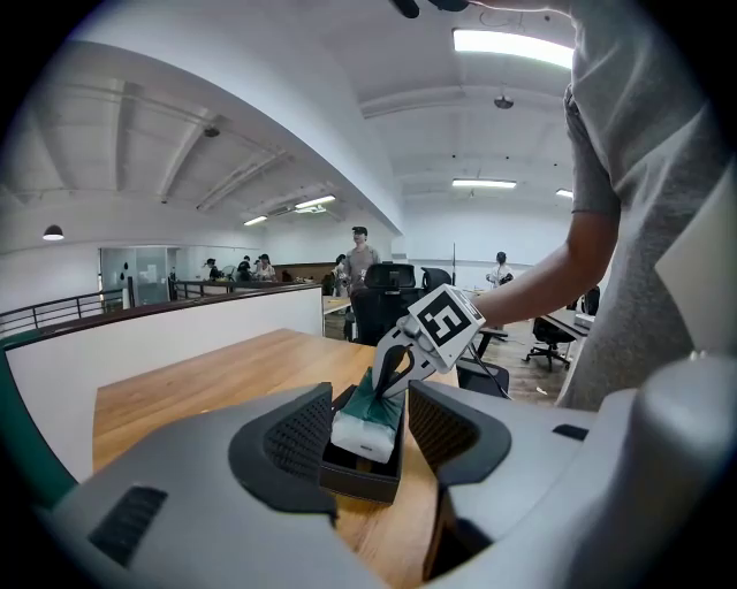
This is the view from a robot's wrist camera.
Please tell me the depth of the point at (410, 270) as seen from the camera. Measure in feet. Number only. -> 3.6
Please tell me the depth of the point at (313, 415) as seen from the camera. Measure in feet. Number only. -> 0.3
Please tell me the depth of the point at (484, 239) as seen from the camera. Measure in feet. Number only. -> 12.1
